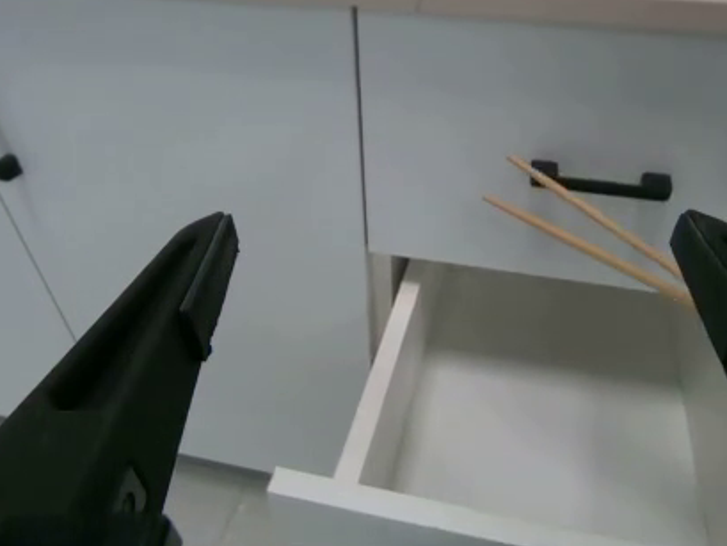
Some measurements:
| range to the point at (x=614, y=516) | 51.8 cm. |
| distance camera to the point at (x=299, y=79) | 44.7 cm. |
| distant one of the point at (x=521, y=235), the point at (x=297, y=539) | The point at (x=521, y=235). |
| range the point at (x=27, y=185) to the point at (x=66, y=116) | 10.7 cm. |
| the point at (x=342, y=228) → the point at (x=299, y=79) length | 13.4 cm. |
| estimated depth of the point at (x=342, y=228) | 52.4 cm. |
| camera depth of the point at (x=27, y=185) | 59.7 cm. |
